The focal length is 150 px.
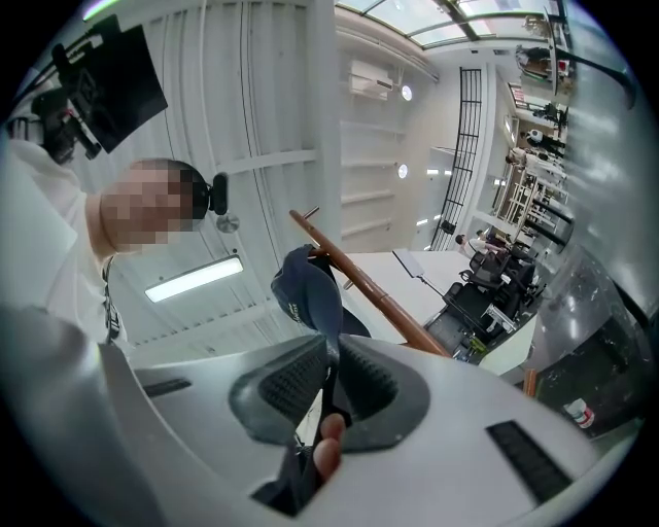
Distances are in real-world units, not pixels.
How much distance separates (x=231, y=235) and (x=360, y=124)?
4583 mm

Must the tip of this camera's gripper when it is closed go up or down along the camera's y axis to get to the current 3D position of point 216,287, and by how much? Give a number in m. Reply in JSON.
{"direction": "down", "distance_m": 0.330}

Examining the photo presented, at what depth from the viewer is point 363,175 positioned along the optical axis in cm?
456.9

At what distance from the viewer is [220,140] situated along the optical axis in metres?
1.097

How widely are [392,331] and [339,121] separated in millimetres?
2235

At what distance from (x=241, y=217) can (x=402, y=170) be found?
18.001ft

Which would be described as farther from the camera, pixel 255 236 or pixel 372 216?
pixel 372 216

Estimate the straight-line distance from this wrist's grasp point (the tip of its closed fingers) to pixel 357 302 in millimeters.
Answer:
1785

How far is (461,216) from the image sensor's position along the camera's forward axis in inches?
179.08

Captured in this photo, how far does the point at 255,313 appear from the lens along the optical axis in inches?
91.59

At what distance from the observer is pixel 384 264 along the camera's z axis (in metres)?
3.146

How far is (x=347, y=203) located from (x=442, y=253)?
10.692ft

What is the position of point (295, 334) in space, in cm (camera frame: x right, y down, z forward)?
(-81.3, 171.7, 338.1)

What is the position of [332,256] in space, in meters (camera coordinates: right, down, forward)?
(0.005, -0.009, 0.375)

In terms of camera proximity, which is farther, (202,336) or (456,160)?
(456,160)

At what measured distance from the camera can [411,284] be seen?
8.125 feet

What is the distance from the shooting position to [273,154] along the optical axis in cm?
126.9

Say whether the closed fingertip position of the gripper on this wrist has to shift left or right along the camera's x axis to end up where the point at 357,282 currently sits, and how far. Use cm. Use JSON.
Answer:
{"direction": "right", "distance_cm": 6.3}

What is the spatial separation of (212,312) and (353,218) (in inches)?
186.14

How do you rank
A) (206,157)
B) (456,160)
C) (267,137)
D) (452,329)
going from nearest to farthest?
1. (206,157)
2. (267,137)
3. (452,329)
4. (456,160)

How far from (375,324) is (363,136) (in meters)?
4.958

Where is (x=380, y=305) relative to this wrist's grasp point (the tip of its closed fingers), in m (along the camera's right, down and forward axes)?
(0.096, 0.026, 0.154)

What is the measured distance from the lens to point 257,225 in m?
1.764

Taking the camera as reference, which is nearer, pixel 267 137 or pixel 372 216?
pixel 267 137

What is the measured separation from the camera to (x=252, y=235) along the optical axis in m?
1.795

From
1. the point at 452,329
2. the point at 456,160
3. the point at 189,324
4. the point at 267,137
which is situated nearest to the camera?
the point at 267,137

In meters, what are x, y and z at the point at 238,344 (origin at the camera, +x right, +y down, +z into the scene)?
(-1.879, 1.724, 2.696)
